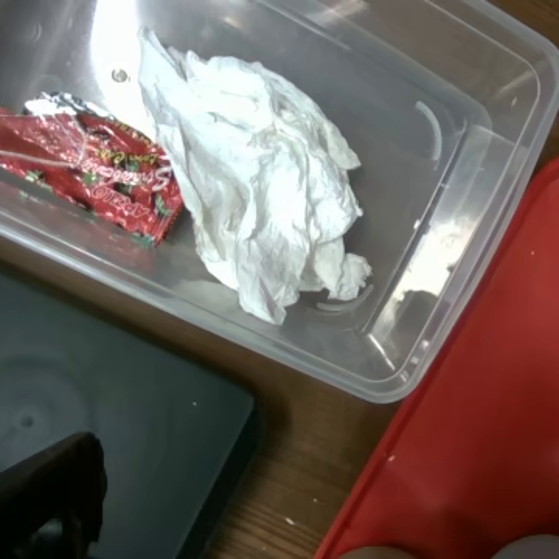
How far is the napkin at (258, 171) laterally from where the fingertips are in meters?

0.048 m to the left

Advance the TCP 0.5 m along its approach direction: would it remain short of the napkin? Return a boolean.

false

